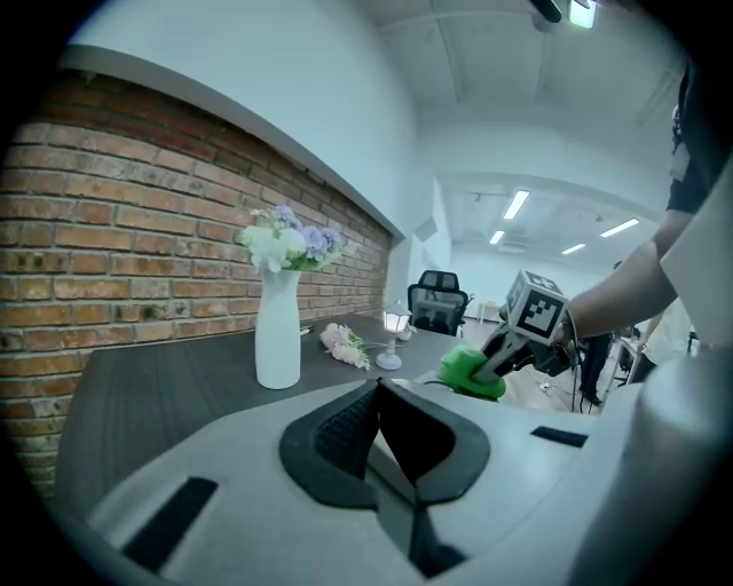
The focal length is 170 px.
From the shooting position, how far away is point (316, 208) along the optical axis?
0.746m

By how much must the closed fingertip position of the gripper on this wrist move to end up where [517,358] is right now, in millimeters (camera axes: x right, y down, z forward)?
(200, 40, 85)

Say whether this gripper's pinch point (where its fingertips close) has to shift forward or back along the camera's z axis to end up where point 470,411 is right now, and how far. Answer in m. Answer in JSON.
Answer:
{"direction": "back", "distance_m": 0.044}

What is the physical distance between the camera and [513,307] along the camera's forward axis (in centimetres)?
19.8

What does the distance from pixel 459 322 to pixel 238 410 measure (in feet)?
4.796

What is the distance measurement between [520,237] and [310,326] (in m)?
6.055

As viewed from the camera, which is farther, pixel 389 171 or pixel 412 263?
pixel 412 263

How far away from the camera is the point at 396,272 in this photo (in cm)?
151.7

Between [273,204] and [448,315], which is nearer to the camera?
[273,204]

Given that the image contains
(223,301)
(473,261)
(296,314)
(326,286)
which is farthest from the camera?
(473,261)

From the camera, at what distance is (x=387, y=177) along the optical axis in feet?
3.339

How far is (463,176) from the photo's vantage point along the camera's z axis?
4.497 feet

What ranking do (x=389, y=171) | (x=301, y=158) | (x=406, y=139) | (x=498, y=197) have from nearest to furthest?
(x=301, y=158), (x=389, y=171), (x=406, y=139), (x=498, y=197)

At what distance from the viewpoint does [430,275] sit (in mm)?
1466

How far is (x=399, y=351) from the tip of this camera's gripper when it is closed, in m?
0.512

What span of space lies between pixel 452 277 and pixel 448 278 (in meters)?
0.040

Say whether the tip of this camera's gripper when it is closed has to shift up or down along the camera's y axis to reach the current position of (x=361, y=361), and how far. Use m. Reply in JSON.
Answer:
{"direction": "down", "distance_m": 0.128}

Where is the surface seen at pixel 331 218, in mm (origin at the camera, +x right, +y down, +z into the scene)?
(-204, -389, 841)

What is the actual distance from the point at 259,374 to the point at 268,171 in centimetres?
66.5

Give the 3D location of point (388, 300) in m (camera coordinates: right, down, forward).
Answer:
(0.160, 0.066, 1.552)

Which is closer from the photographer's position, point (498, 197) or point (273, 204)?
point (273, 204)

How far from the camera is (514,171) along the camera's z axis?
109.7 cm

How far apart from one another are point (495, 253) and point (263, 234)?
6.422 meters

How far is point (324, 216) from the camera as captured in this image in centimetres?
80.0

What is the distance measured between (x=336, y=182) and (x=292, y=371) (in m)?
0.774

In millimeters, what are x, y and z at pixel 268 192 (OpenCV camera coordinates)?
(-376, -369, 529)

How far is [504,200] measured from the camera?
2691 millimetres
